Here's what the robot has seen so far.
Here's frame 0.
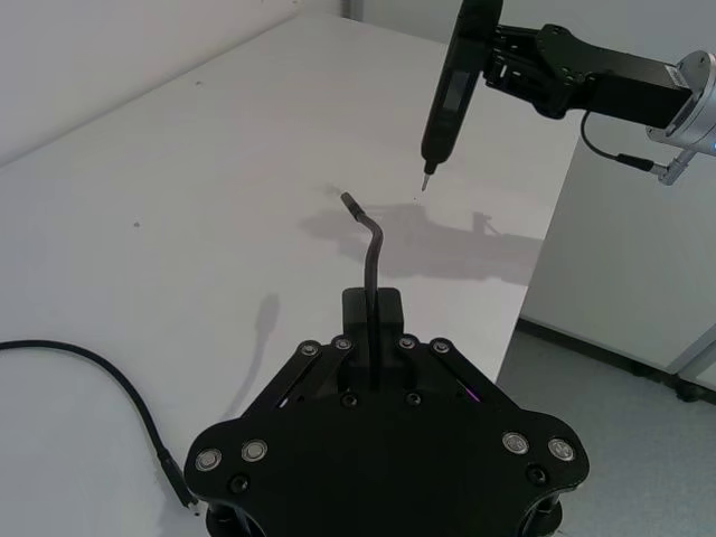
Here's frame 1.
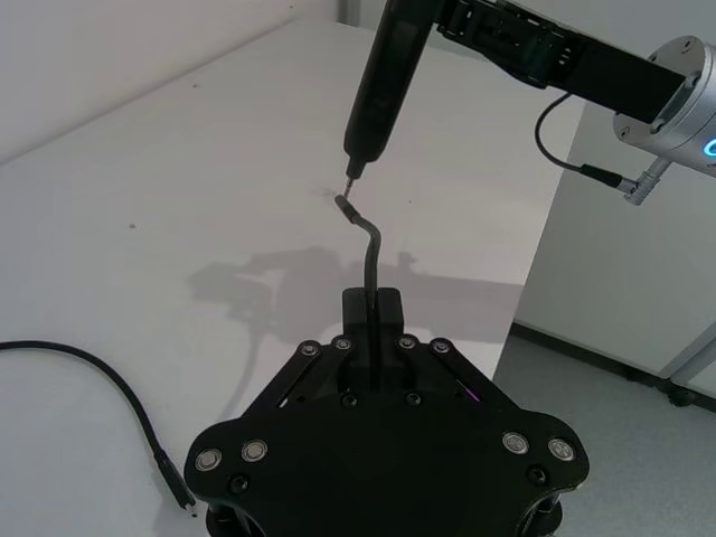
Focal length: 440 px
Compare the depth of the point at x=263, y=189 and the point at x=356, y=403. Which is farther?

point at x=263, y=189

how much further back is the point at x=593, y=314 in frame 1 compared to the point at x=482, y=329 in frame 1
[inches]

27

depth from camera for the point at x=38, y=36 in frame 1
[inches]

17

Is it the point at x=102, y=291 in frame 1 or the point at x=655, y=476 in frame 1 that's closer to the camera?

point at x=102, y=291 in frame 1

